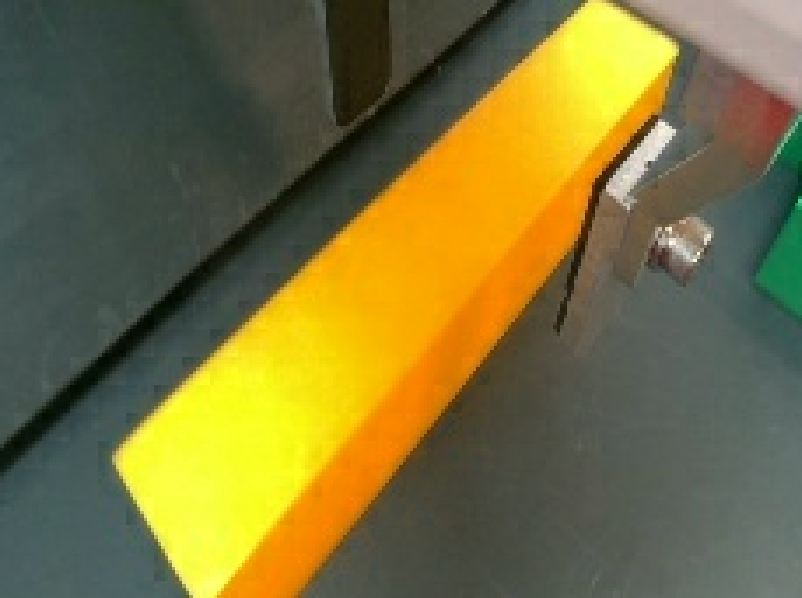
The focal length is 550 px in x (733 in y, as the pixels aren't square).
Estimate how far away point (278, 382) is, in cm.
13.2
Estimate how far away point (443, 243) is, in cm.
15.2
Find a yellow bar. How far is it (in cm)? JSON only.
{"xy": [253, 470], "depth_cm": 12.2}
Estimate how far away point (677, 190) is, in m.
0.102
